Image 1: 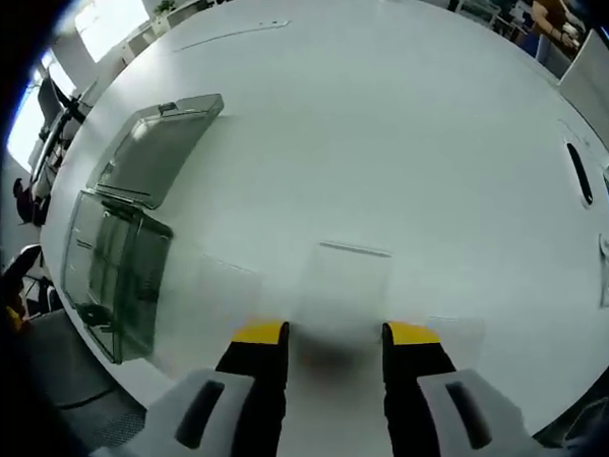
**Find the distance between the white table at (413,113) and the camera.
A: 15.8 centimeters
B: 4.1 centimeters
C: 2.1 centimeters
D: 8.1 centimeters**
A: 15.8 centimeters

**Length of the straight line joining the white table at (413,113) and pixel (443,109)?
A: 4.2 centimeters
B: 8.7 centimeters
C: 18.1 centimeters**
A: 4.2 centimeters

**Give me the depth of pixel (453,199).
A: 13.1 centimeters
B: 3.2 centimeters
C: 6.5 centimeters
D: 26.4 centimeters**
A: 13.1 centimeters

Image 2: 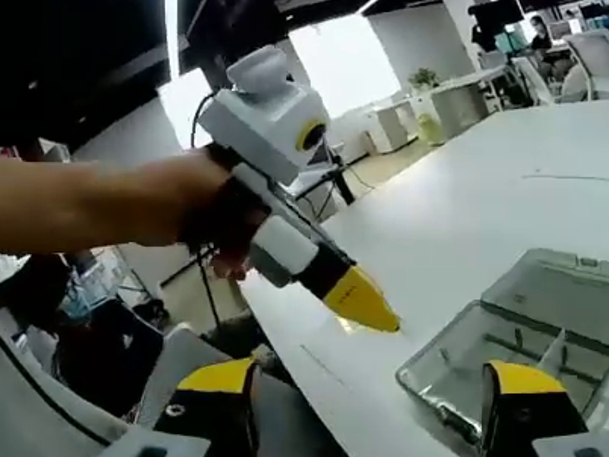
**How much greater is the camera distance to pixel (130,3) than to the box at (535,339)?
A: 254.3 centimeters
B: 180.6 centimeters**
B: 180.6 centimeters

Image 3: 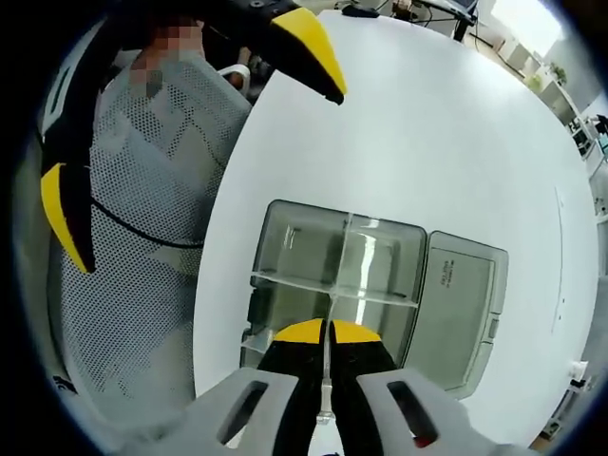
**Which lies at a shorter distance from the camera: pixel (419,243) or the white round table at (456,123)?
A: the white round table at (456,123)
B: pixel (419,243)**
B: pixel (419,243)

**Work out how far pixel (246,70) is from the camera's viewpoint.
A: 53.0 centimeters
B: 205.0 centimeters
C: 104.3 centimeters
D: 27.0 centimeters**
A: 53.0 centimeters

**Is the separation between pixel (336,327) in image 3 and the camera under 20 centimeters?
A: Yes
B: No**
A: Yes

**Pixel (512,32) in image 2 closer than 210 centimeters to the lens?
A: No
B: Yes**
A: No

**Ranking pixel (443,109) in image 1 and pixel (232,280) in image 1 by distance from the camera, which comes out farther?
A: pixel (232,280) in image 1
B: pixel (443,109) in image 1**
B: pixel (443,109) in image 1

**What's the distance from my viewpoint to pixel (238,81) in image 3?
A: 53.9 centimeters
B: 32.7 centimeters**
A: 53.9 centimeters

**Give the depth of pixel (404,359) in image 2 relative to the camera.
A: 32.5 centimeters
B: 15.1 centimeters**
A: 32.5 centimeters

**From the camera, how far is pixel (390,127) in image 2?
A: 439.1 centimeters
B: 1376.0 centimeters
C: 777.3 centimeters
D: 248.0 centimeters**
A: 439.1 centimeters

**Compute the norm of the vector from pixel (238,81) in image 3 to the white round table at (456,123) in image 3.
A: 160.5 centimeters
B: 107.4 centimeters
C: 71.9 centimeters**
C: 71.9 centimeters

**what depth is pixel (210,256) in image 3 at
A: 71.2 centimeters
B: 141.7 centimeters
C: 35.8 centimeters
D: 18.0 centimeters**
D: 18.0 centimeters

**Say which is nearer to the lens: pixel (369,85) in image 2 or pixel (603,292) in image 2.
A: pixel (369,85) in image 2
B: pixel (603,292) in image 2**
B: pixel (603,292) in image 2

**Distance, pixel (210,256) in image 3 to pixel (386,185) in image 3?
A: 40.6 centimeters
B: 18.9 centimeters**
B: 18.9 centimeters

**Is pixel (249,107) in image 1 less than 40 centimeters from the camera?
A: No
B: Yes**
B: Yes

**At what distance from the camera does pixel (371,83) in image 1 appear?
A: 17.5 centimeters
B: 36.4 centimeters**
A: 17.5 centimeters

